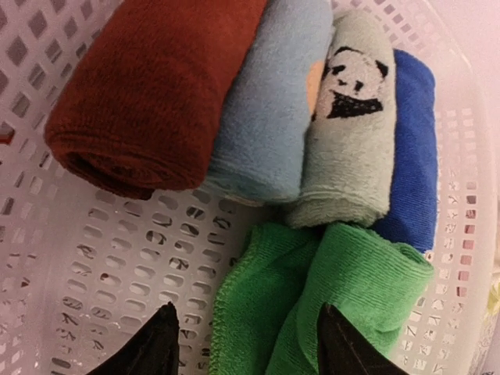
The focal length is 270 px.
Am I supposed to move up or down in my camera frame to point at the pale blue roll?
Up.

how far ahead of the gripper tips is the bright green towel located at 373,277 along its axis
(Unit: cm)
1.1 cm.

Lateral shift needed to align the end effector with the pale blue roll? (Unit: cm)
Right by 0.4 cm.

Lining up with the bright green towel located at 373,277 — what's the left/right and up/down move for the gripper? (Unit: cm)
Right by 5.3 cm; up by 0.8 cm.

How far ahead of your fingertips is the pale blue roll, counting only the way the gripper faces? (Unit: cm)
3.6 cm.

